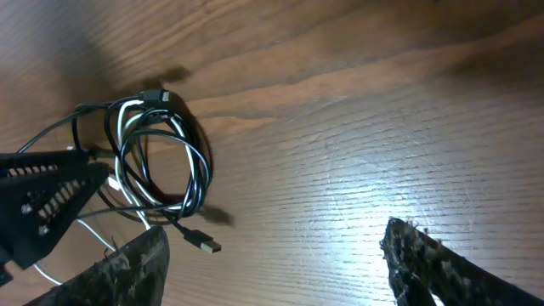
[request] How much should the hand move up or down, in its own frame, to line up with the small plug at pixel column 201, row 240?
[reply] 9.2cm down
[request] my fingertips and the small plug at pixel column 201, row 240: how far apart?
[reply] 15.2cm
